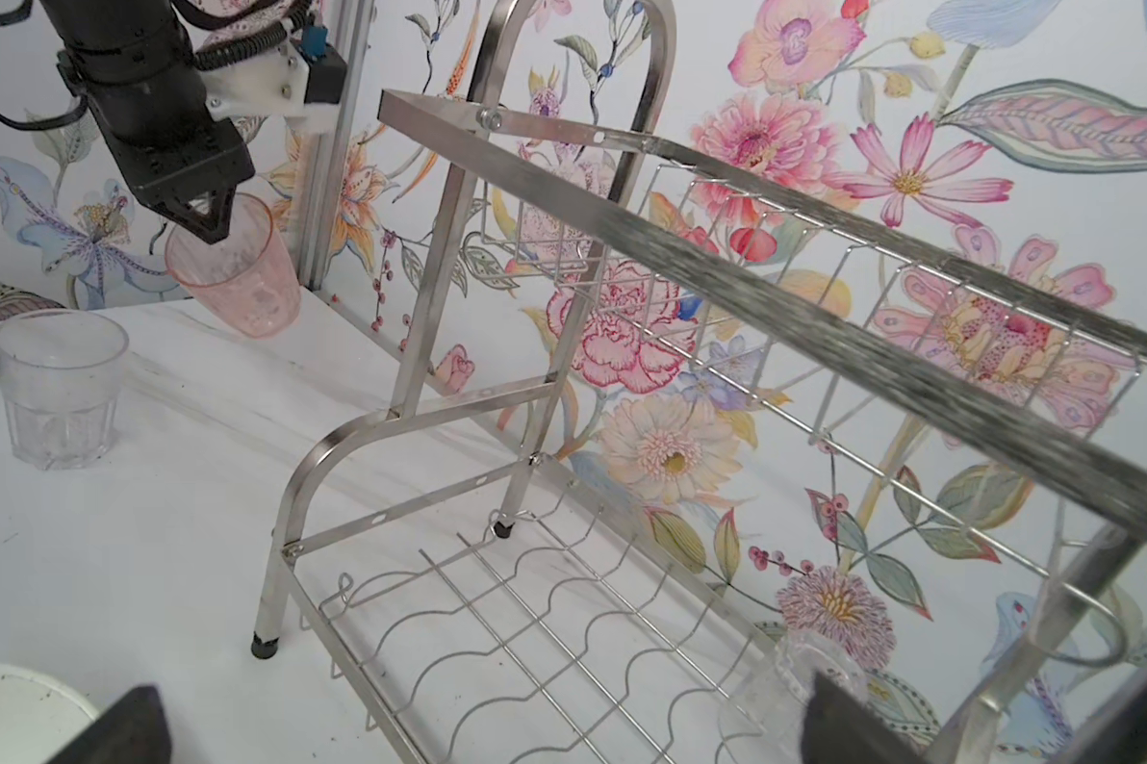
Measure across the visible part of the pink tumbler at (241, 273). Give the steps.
True span ≈ 7.0 cm
Edges: (197, 299), (286, 248)
Span in pixels = √((286 - 197)² + (299 - 248)²) = 103 px
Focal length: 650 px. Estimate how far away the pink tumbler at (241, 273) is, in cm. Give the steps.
Distance = focal length × true span / span in pixels = 650 × 7.0 / 103 = 44.2 cm
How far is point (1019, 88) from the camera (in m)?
0.441
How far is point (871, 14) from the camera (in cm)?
48.8
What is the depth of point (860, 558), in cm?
54.8
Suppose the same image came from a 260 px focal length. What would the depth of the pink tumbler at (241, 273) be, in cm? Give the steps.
Distance = focal length × true span / span in pixels = 260 × 7.0 / 103 = 17.7 cm
